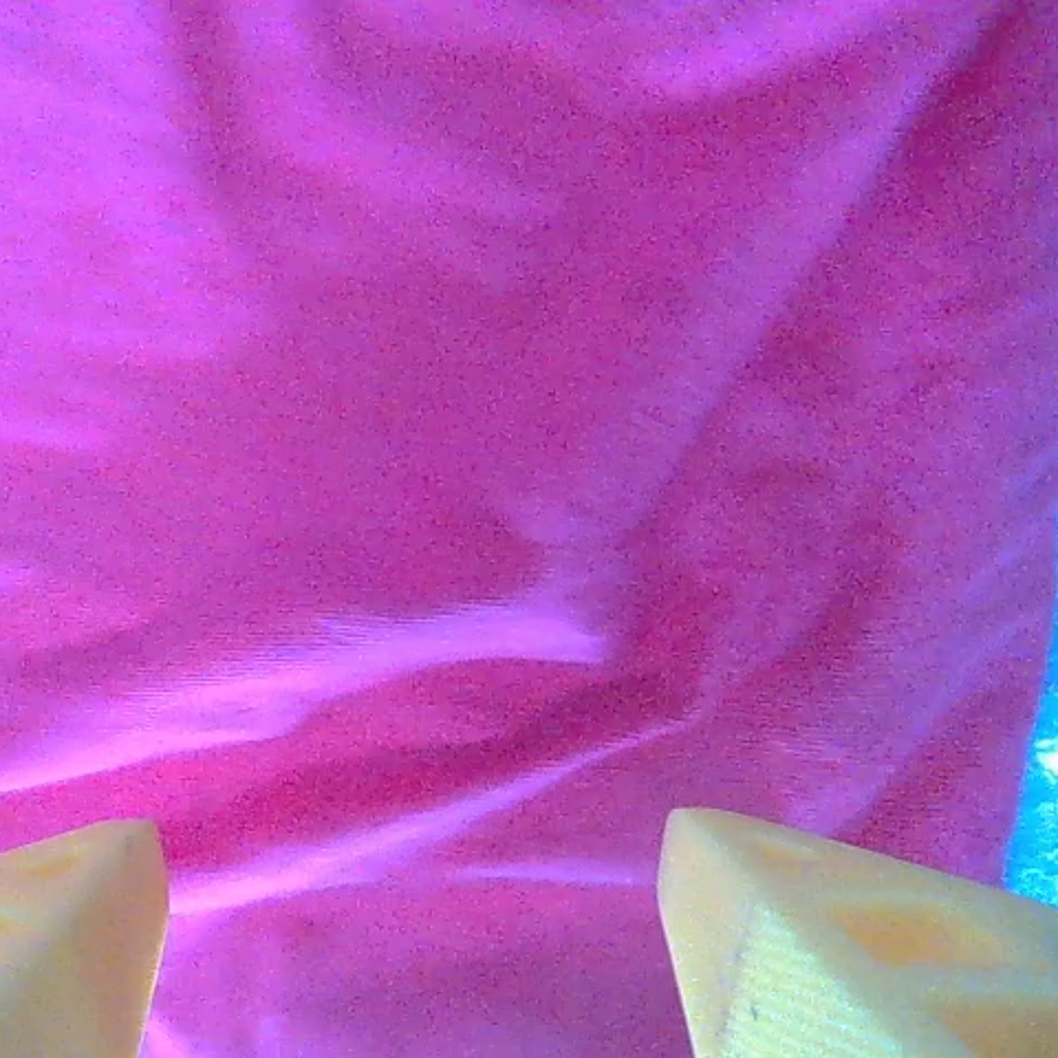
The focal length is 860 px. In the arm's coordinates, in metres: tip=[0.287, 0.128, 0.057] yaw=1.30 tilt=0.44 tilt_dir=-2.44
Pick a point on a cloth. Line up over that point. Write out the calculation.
Cloth: pixel (393, 450)
Going straight down, the gripper lands at: (512, 708)
Offset right in the image ≈ -0.018 m
Offset up in the image ≈ 0.040 m
Image right, in the arm's axes = (cos(yaw), sin(yaw)) = (cos(1.30), sin(1.30)) = (0.267, 0.964)
Image up, in the arm's axes = (-sin(yaw), cos(yaw)) = (-0.964, 0.267)
Move = offset right · image right + offset up · image up = -0.018 · (0.267, 0.964) + 0.040 · (-0.964, 0.267) = (-0.043, -0.007) m
Goal = tip + move = (0.287, 0.128) + (-0.043, -0.007) = (0.244, 0.121) m
Distance to move = √((-0.043)² + (-0.007)²) = 0.044 m
Already lined up (within 0.02 m)? 0.044 ≥ 0.02, so no
